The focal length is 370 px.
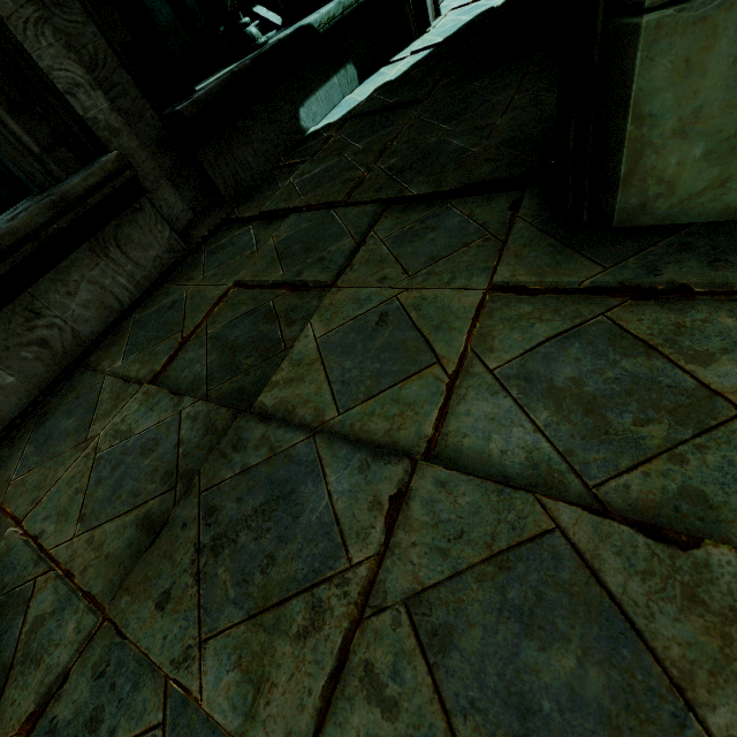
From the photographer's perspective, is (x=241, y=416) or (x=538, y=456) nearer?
(x=538, y=456)

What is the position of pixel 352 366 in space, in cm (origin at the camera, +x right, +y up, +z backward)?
(-6, 1, -149)

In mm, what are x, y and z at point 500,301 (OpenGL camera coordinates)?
(530, 271, -1480)

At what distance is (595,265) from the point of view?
1359 millimetres

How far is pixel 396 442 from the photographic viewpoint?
1199mm

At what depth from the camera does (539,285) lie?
1412 mm

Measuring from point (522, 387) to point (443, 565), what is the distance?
603mm

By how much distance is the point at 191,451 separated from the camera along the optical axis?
152cm

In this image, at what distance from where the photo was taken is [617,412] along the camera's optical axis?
1.05 meters

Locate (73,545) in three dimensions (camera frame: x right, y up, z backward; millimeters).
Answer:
(-1143, -684, -1426)

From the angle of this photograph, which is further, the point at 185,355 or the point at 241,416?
the point at 185,355

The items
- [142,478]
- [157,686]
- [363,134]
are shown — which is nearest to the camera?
[157,686]

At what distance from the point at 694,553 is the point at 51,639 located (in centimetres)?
183

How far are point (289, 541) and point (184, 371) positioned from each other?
1251 mm

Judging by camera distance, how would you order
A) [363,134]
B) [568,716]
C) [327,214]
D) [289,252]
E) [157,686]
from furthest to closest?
[363,134] > [327,214] > [289,252] > [157,686] > [568,716]

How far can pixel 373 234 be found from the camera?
213 cm

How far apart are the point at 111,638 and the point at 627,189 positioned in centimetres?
228

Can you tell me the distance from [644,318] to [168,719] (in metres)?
1.79

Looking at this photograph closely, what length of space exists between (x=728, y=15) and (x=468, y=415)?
1233mm

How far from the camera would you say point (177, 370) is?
200cm

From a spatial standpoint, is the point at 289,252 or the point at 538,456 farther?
the point at 289,252

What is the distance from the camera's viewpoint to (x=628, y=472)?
950 millimetres

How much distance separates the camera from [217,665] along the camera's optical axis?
96 centimetres
